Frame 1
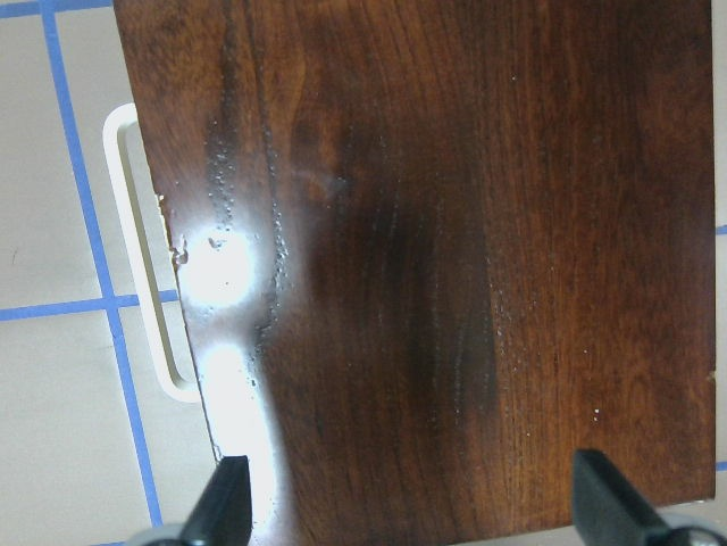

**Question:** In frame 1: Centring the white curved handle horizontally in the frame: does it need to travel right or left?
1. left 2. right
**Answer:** 2

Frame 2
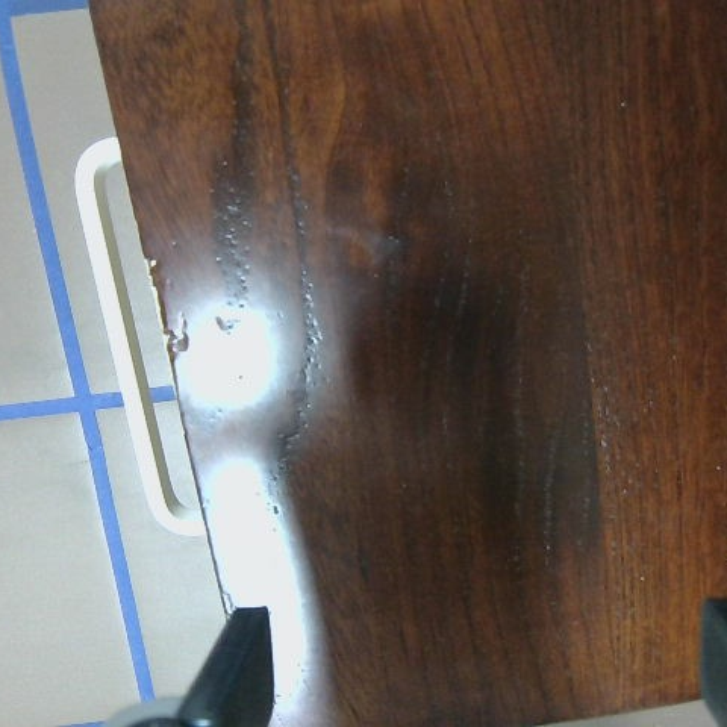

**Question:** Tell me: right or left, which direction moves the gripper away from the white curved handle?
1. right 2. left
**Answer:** 1

